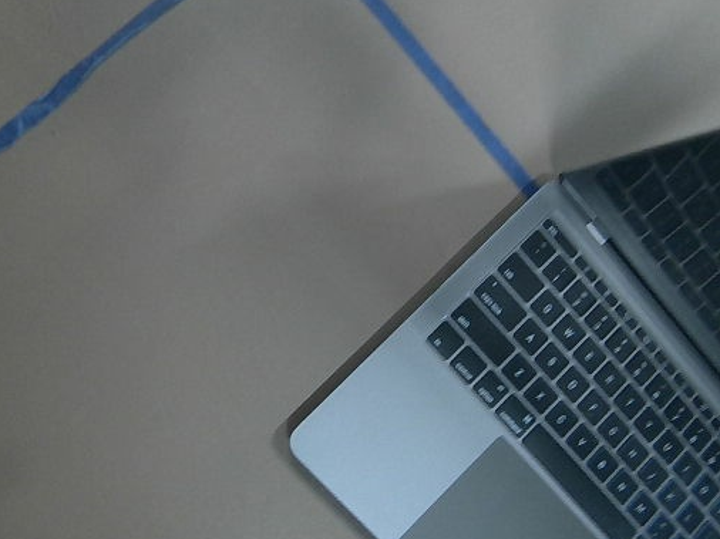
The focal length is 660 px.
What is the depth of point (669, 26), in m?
0.396
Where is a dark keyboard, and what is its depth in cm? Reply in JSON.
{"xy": [554, 356], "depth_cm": 38.1}
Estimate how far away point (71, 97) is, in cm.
32.7
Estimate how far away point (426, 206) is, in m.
0.367
